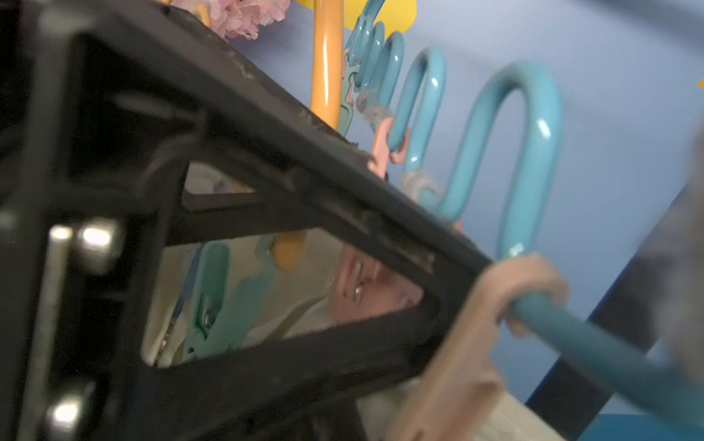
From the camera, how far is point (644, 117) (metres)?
0.426 m
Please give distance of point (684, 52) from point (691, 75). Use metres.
0.020 m
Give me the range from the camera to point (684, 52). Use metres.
0.402 m
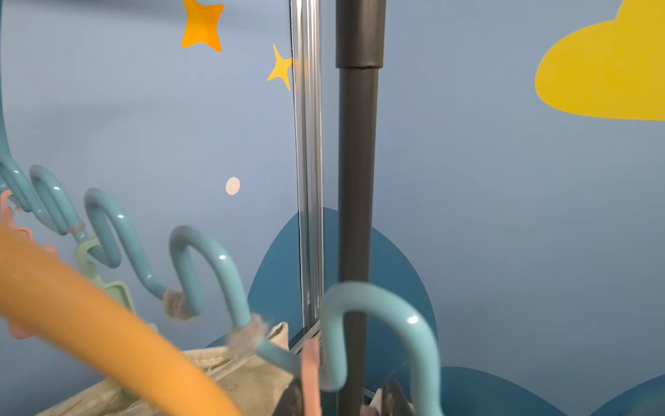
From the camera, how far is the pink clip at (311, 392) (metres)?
0.085 m
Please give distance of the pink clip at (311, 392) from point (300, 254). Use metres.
0.560 m
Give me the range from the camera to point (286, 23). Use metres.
0.489 m
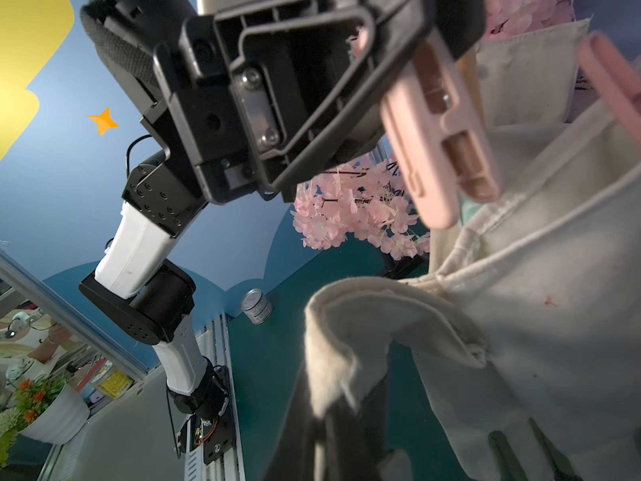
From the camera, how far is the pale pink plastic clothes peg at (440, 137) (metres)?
0.071 m
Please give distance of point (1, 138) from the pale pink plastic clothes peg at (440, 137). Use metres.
0.919 m
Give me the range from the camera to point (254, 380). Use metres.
0.679 m
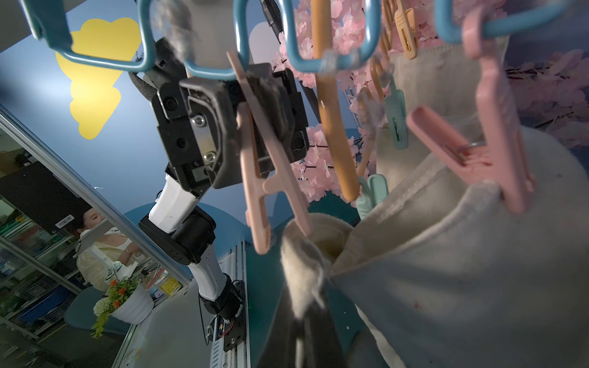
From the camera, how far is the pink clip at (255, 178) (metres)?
0.086 m
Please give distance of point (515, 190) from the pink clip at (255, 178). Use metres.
0.097 m
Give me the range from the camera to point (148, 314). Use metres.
0.916 m
